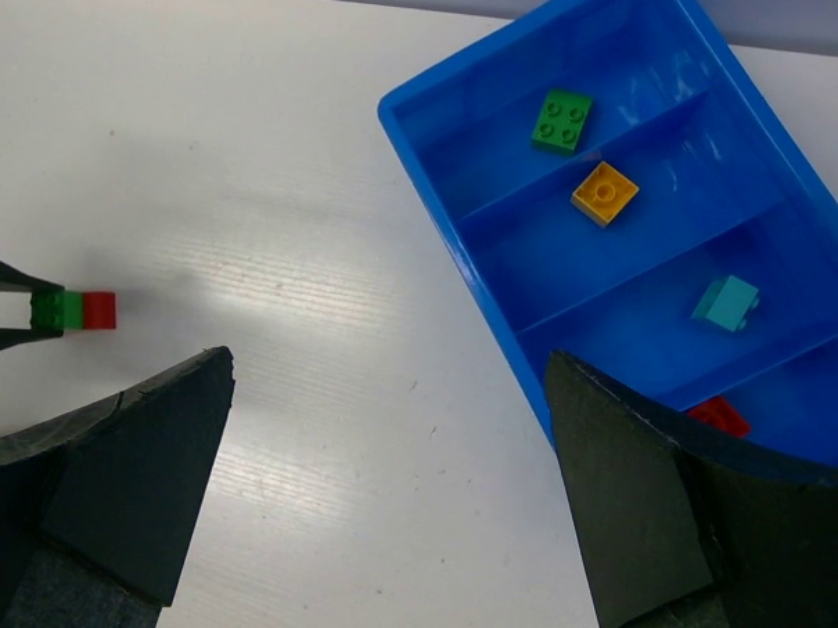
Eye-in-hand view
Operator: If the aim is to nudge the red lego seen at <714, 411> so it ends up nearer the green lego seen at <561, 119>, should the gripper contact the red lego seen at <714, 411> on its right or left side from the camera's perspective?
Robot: Right
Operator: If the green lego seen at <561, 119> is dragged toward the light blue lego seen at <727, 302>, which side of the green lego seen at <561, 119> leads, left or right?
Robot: Right
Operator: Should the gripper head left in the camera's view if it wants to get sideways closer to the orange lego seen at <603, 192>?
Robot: No
